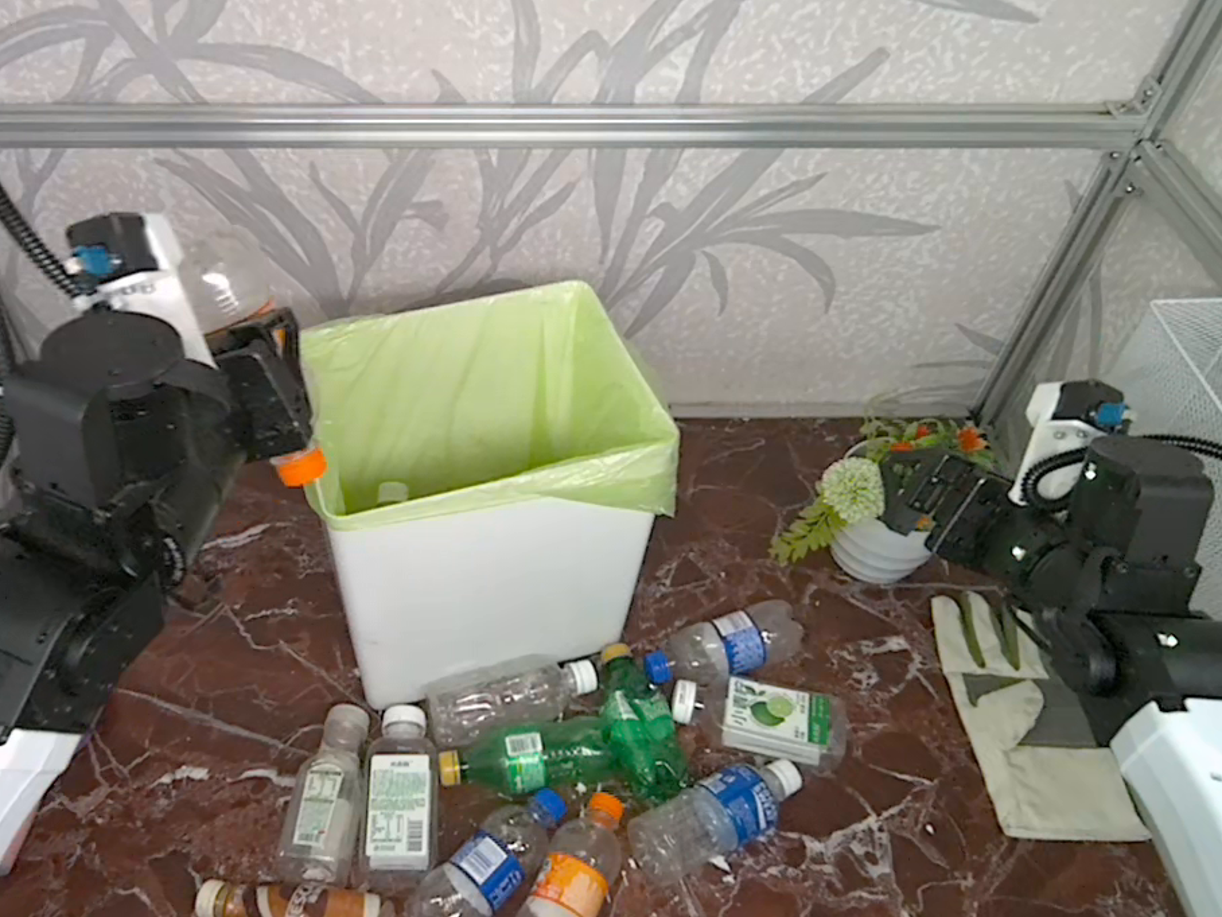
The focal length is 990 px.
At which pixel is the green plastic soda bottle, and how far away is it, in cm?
(522, 757), 88.9 cm
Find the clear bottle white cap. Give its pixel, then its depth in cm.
(482, 699), 93.3 cm
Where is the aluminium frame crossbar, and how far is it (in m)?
(1042, 125), 0.976 m
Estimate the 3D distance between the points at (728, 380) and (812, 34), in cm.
43.5
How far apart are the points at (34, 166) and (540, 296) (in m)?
0.548
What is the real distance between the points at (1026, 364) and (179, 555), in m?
1.096
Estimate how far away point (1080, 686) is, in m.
0.544
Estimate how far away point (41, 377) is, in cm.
39.2
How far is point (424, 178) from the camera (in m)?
1.042
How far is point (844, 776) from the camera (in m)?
0.934
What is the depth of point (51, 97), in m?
0.962
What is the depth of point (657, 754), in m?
0.921
